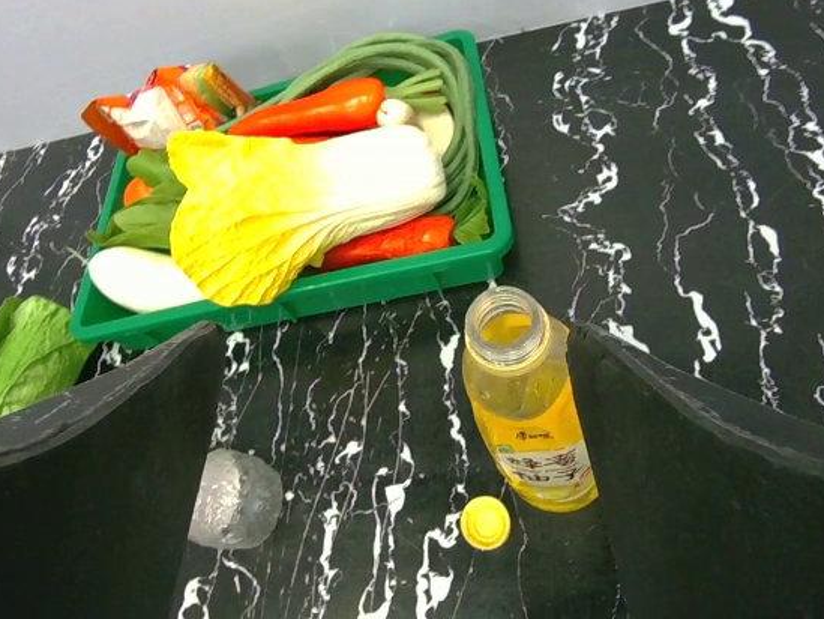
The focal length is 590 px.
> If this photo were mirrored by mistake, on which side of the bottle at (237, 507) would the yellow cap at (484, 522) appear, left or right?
left
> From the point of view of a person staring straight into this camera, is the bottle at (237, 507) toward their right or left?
right
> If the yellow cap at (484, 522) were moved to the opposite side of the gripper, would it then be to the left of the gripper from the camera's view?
yes
